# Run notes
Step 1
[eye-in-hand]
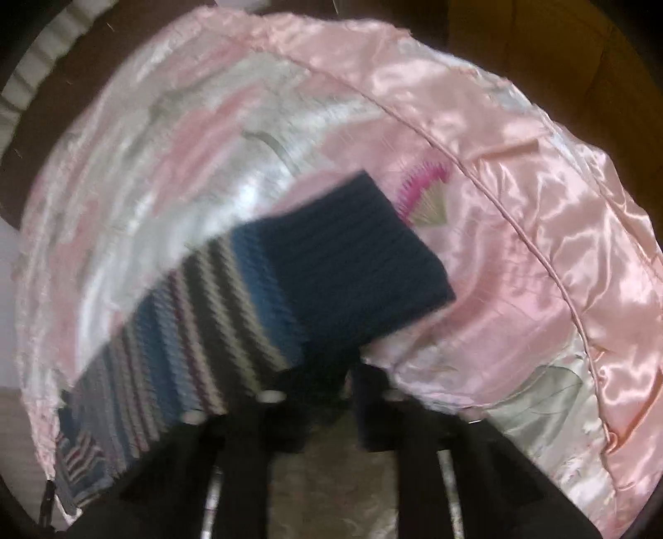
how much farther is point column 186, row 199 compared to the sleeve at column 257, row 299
4.7 centimetres
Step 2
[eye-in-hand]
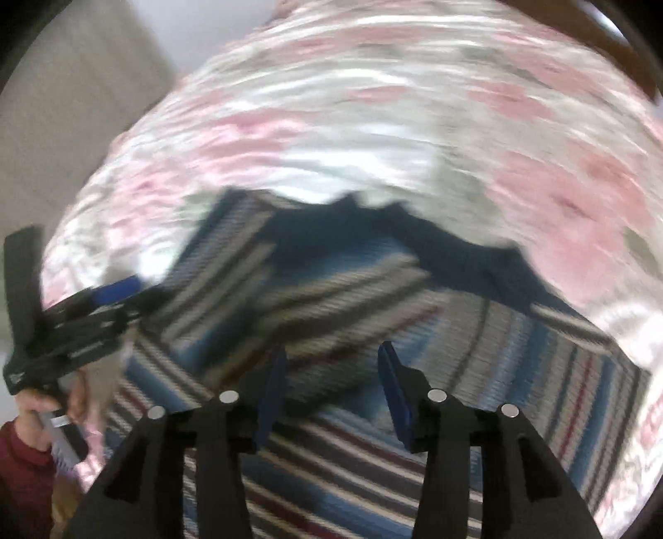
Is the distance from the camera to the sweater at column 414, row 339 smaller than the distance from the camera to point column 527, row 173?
yes
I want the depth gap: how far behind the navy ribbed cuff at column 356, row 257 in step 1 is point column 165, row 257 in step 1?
4.3 centimetres
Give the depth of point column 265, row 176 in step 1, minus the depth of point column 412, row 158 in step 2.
-9.6 centimetres
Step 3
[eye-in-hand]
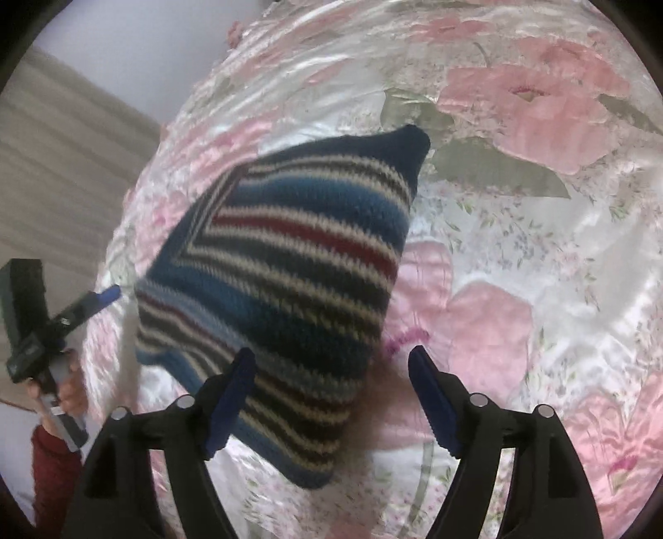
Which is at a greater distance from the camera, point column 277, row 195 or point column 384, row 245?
point column 277, row 195
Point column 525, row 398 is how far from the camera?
12.0 centimetres
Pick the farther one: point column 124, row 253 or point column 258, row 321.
point column 124, row 253
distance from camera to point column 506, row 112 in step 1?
12.8 centimetres
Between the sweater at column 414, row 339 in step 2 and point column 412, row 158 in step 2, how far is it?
20.2 centimetres
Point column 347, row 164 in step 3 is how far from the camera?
16.3 centimetres
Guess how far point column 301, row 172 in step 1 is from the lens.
15.6 centimetres
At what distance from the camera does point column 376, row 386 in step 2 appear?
18.5 centimetres
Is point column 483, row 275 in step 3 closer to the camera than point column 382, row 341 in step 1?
no
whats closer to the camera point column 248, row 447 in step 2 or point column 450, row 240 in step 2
point column 248, row 447 in step 2
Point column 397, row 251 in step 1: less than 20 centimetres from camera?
yes
